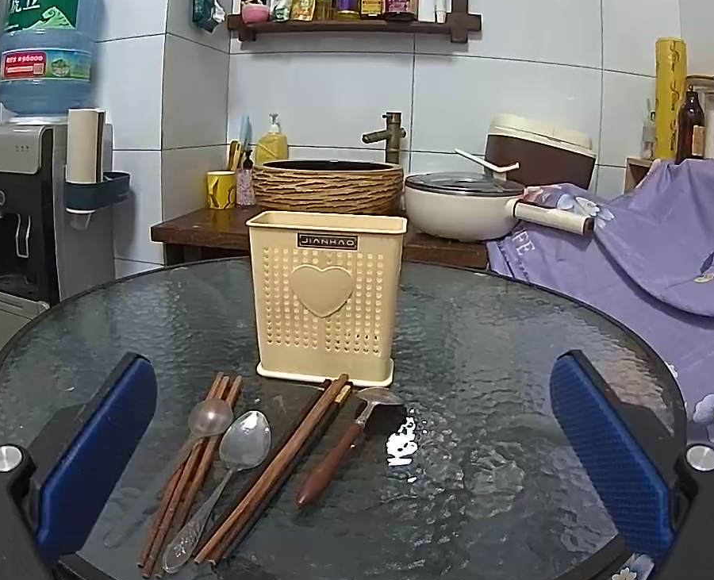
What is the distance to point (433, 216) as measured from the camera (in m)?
1.047

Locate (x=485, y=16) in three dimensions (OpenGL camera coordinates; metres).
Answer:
(0.393, 0.807, -1.262)

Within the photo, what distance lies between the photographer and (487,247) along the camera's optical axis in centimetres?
103.5

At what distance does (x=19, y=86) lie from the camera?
882 mm

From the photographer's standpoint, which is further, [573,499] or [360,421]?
[360,421]

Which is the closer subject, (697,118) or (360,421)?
(360,421)

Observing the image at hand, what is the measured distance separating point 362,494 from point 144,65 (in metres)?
1.152

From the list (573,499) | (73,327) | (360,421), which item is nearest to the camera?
(573,499)

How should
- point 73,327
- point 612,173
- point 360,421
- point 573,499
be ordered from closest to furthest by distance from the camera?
point 573,499
point 360,421
point 73,327
point 612,173

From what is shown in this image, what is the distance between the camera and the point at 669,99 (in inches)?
42.57

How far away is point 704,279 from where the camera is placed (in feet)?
2.388

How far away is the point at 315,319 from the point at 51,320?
376 mm

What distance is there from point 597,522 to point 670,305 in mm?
617

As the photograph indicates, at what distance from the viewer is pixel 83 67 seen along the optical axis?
3.226 ft

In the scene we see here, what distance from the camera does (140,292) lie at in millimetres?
684

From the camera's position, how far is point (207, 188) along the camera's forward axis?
1396 millimetres

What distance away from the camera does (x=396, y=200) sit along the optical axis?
1.206 meters

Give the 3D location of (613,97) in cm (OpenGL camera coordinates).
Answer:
(80.3, 56.6, -127.3)

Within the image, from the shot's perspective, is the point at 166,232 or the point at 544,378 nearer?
the point at 544,378

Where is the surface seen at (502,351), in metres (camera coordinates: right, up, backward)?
(0.169, -0.076, -0.553)

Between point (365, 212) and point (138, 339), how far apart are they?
0.692 meters

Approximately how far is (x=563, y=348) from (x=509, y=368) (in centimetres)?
9.3

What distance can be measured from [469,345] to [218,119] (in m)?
1.171
